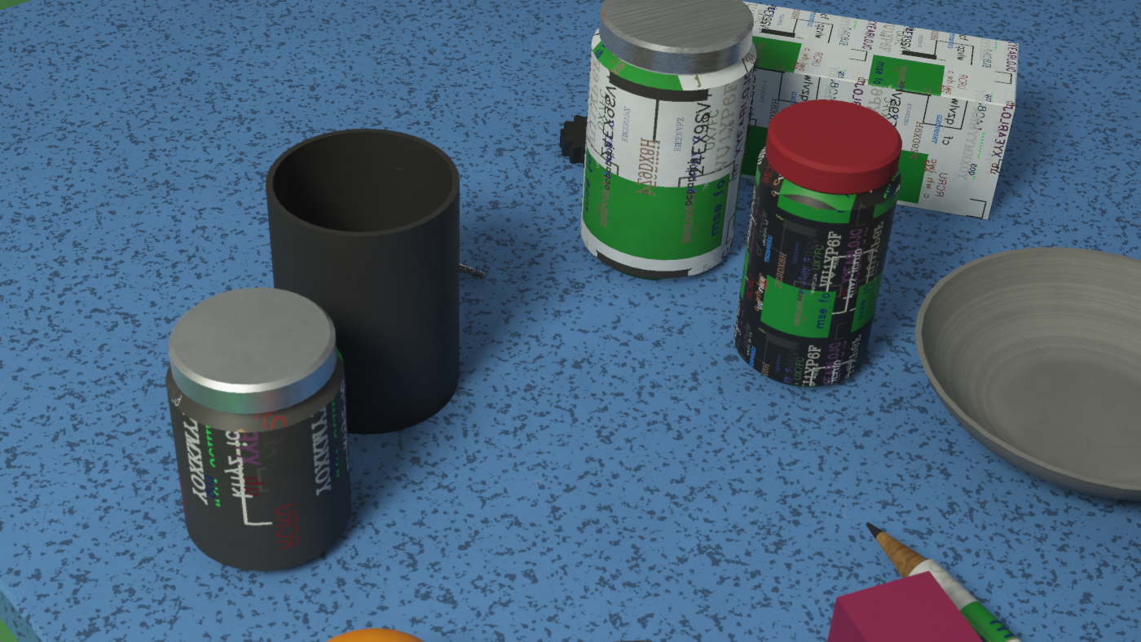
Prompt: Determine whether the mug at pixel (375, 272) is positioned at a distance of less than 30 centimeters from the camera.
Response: No

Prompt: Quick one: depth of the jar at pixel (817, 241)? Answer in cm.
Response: 74.5

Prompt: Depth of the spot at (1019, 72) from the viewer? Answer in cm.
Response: 105.6

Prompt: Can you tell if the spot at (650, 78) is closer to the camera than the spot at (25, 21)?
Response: Yes

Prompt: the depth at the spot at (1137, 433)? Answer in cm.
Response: 78.4

